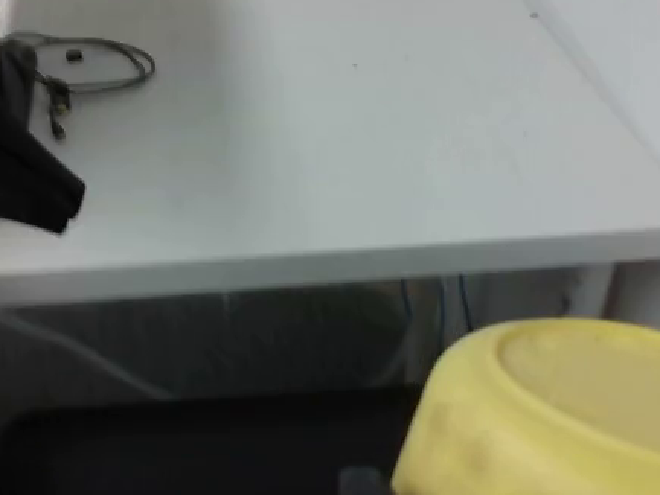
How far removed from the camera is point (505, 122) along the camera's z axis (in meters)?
0.989

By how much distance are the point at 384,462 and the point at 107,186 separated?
14.26 inches

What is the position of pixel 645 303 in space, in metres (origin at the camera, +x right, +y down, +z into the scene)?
(0.310, 0.056, 0.936)

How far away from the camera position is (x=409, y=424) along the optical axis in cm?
76.1

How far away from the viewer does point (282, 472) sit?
71.3cm

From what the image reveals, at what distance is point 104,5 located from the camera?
1.176 meters

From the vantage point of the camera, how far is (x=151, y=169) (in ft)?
2.888

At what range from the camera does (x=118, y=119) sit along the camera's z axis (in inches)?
37.60

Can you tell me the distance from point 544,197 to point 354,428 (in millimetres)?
296

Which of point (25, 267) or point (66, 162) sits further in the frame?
point (66, 162)

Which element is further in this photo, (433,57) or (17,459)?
(433,57)

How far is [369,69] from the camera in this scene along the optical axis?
1.071 meters

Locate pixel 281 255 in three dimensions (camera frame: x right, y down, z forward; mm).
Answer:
(-42, 6, 790)

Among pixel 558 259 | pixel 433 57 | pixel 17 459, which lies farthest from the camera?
pixel 433 57

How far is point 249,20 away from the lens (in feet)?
3.817

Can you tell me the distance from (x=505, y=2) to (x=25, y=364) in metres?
0.983

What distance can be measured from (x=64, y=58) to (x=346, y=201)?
1.357ft

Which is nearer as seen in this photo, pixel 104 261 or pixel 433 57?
pixel 104 261

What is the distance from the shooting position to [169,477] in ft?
2.316

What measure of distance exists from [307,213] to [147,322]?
902 mm

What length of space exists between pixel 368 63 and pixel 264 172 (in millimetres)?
264

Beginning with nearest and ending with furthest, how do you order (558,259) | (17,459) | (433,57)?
(17,459)
(558,259)
(433,57)

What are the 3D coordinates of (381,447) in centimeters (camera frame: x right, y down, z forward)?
(4.2, 16.1, 73.9)
